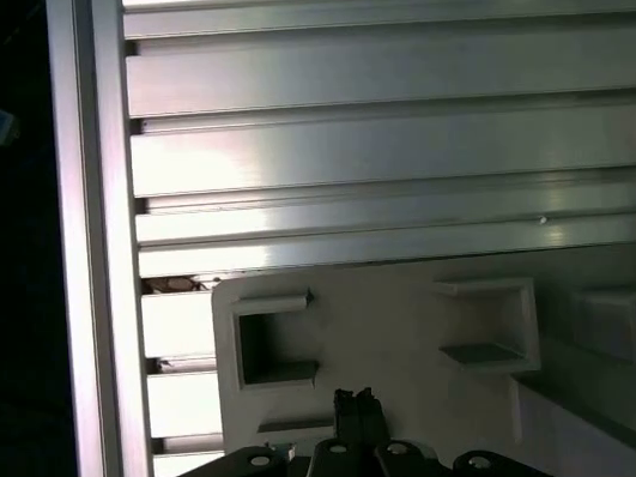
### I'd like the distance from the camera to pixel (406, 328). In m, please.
Roughly 0.229 m

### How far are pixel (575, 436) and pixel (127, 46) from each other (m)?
Roughly 0.269 m

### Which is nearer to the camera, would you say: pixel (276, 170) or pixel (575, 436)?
Pixel (575, 436)

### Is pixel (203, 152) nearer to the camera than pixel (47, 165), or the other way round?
Pixel (203, 152)

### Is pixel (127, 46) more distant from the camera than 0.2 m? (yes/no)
Yes

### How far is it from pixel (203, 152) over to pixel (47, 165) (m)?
Roughly 1.001 m

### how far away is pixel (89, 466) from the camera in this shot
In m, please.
Roughly 0.232 m

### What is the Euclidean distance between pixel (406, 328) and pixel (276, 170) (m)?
Roughly 0.101 m

